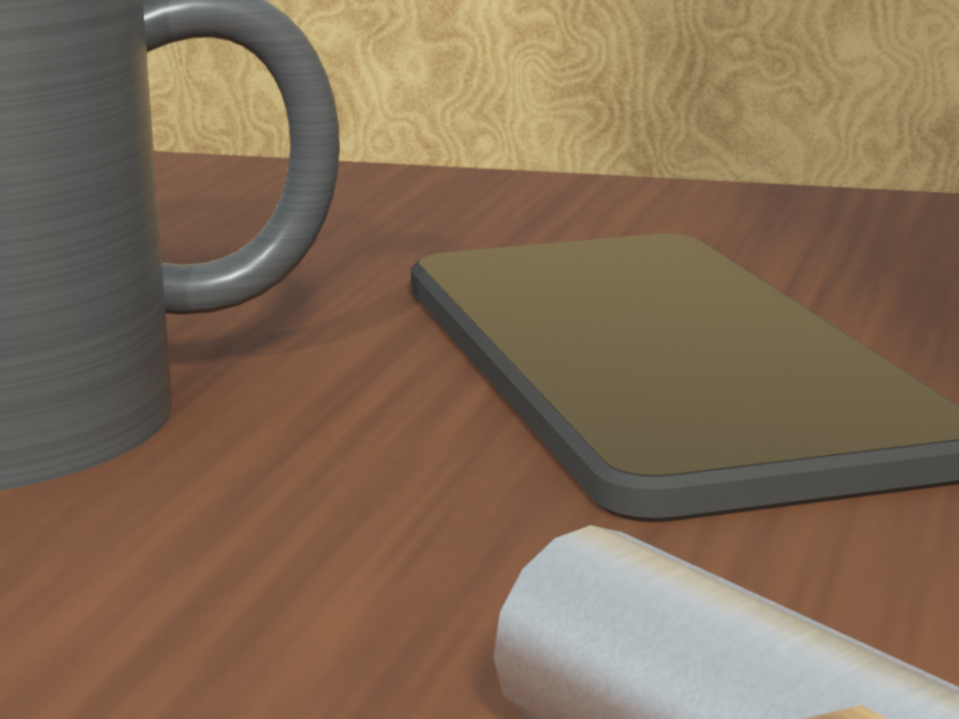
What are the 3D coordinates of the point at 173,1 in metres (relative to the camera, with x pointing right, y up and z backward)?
(-0.057, 0.066, -0.344)

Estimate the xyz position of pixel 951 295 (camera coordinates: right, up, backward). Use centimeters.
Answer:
(10.9, 1.5, -42.8)

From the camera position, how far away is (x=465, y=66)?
814 millimetres

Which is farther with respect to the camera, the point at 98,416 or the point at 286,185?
the point at 286,185

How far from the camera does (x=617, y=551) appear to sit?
23.3 centimetres

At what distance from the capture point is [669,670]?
0.699 feet

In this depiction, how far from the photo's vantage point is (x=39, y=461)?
12.87 inches

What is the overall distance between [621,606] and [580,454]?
0.10 metres

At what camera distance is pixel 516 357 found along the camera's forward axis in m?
0.36

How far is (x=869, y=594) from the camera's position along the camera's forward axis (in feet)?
0.92

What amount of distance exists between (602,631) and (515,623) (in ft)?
0.05

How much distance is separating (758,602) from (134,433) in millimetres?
158

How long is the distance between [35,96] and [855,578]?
155mm

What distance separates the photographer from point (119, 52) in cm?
32.5

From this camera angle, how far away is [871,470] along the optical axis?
0.31 meters

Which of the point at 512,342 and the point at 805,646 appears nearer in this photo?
the point at 805,646

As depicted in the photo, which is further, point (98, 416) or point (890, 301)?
point (890, 301)

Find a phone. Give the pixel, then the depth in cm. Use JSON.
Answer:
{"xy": [686, 378], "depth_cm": 35.0}
